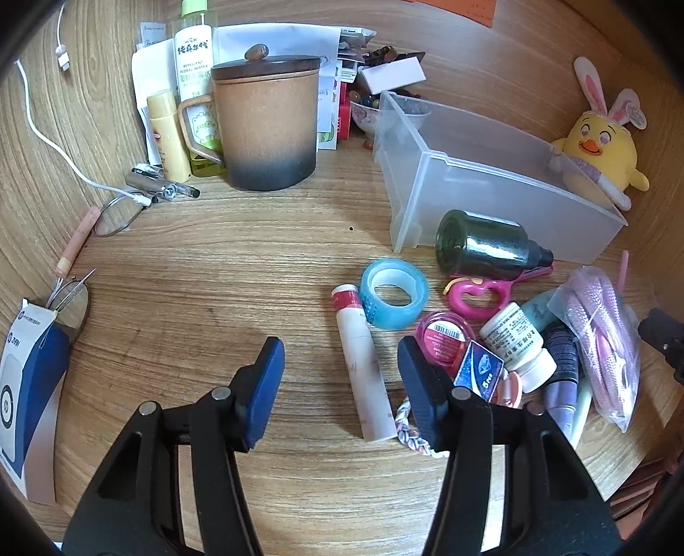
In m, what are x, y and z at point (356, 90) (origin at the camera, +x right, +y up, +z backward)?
(0.018, 0.225, -0.261)

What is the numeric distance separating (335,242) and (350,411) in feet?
0.371

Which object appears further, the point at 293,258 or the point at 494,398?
the point at 293,258

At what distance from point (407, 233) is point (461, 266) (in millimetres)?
47

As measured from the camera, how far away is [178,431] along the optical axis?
0.189ft

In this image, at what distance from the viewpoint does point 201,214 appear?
0.195m

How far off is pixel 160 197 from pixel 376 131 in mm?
236

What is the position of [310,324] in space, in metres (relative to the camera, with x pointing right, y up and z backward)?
(-0.017, -0.026, -0.143)

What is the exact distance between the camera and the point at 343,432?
10.7 cm

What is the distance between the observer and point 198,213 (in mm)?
196

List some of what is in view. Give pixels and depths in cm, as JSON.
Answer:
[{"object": "blue tape roll", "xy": [393, 295], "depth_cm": 15.9}, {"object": "red cap", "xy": [347, 298], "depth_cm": 13.8}, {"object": "lidded brown mug", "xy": [265, 128], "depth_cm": 16.8}, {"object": "dark green bottle", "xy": [482, 248], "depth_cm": 13.2}]

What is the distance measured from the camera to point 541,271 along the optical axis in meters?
0.179

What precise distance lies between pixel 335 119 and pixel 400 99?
7.4 centimetres

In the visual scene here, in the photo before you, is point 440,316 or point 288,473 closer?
point 288,473

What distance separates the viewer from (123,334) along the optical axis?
12.3cm

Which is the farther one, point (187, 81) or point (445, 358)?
point (187, 81)

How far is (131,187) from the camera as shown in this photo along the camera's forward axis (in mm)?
214

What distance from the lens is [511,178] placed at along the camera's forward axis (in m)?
0.128
